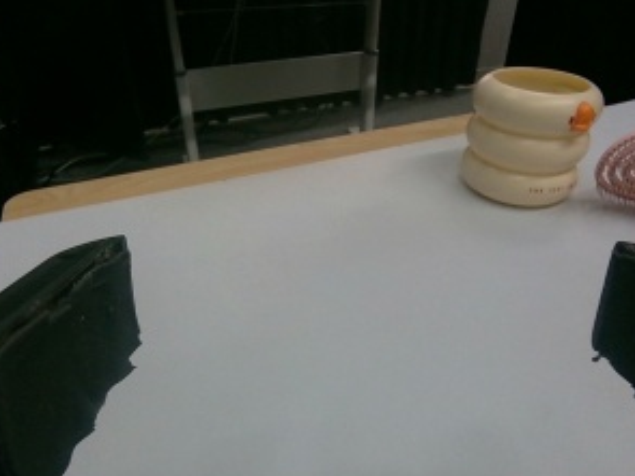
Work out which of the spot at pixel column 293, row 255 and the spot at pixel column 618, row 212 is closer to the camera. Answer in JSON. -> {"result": "spot at pixel column 293, row 255"}
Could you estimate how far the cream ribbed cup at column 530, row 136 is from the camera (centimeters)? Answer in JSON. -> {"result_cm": 37.0}
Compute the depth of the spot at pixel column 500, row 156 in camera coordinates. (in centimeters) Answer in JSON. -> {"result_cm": 38.8}
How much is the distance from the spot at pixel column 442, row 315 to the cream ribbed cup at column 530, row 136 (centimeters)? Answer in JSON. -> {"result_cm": 17.6}
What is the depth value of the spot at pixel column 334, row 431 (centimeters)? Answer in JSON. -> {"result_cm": 22.7}
